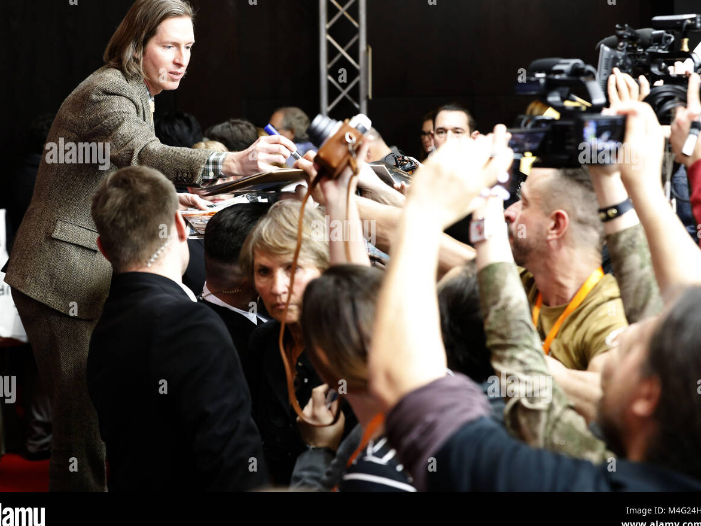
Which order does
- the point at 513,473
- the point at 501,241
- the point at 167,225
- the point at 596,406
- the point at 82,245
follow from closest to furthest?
the point at 513,473 → the point at 501,241 → the point at 596,406 → the point at 167,225 → the point at 82,245

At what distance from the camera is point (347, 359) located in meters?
1.05

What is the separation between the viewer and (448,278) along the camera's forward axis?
1.35 m

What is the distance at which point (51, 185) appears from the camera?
6.82ft

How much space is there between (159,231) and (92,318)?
0.60 m

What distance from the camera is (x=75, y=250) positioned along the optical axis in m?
2.06

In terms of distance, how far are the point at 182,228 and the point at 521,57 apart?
4548 millimetres

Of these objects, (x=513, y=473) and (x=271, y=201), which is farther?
(x=271, y=201)

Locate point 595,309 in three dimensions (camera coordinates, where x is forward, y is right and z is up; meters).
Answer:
(1.61, 0.48, -0.09)

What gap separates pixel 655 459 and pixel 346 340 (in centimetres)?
40

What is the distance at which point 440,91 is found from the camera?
583 cm

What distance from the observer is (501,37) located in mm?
5722

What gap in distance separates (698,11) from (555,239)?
4.03 m

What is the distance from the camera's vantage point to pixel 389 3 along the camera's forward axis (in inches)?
226

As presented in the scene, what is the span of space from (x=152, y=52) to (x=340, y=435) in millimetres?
1155

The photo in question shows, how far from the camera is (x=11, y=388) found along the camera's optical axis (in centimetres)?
406

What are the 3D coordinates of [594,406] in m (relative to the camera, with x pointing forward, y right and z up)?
(1.36, 0.40, -0.24)

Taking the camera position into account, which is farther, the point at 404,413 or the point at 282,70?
the point at 282,70

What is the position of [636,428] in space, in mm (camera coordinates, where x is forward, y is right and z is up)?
(829, 286, -165)

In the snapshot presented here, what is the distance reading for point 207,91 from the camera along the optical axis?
19.1ft

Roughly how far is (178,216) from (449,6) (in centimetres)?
456

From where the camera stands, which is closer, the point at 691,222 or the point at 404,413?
the point at 404,413

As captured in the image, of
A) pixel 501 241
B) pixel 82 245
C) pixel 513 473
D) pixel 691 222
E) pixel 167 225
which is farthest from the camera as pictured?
pixel 691 222
